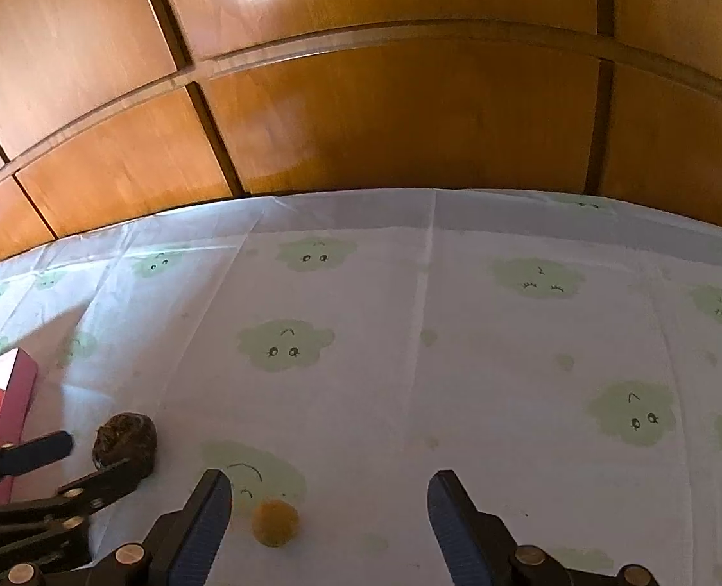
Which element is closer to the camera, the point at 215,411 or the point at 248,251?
the point at 215,411

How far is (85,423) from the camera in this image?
0.766 ft

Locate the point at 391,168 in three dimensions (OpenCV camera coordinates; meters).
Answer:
(0.031, -0.126, 0.382)

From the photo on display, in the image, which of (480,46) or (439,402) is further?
(480,46)

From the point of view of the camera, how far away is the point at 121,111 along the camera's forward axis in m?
0.361

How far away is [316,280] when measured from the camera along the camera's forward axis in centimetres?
30.1

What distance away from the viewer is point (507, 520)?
16.2cm

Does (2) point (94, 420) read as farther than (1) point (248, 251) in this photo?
No

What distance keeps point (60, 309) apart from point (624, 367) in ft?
1.712

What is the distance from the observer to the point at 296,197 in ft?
1.298

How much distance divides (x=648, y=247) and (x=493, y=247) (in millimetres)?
152

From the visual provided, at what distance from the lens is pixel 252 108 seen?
35.6cm

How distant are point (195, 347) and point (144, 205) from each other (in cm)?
29.7

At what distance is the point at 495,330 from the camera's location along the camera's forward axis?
24.6 centimetres

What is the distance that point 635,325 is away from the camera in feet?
0.764

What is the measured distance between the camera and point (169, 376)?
25.5 centimetres

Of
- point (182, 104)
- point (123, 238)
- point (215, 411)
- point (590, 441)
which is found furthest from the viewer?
point (123, 238)

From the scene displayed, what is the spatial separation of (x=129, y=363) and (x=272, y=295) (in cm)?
12.7

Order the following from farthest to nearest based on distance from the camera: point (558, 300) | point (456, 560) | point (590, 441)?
point (558, 300) > point (590, 441) > point (456, 560)

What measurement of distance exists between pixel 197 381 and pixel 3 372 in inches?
9.85

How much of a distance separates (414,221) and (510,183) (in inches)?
4.59

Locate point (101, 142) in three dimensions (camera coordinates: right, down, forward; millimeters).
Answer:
(-311, -207, 390)

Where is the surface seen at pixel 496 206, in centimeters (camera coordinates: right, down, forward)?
(12.2, -8.2, 33.8)
